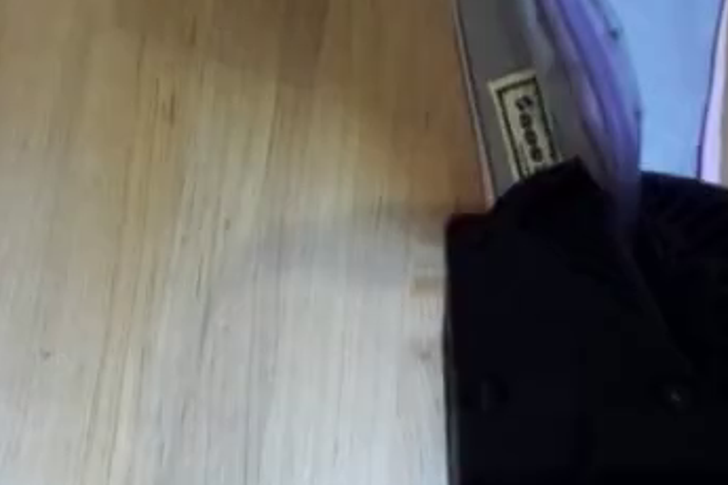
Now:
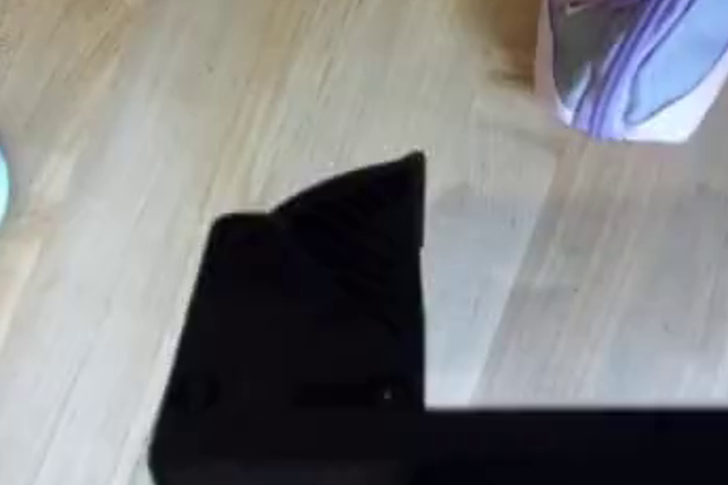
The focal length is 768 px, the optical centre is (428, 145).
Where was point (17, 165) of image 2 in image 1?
out of view
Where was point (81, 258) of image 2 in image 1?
out of view
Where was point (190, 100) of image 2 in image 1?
[28, 403]
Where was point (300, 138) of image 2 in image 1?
[188, 423]
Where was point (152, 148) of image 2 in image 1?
out of view
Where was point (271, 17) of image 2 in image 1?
[114, 268]
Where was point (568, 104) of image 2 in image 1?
hidden
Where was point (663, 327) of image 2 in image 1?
out of view
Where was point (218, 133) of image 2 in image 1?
[75, 442]
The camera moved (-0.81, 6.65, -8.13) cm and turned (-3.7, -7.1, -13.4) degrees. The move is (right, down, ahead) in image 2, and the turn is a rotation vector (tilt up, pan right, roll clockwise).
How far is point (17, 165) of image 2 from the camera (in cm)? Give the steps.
Match in image 1: out of view, so can't triangulate
Depth ~ 40.0 cm
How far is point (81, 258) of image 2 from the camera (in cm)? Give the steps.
Match in image 1: out of view, so can't triangulate
Depth ~ 38.6 cm
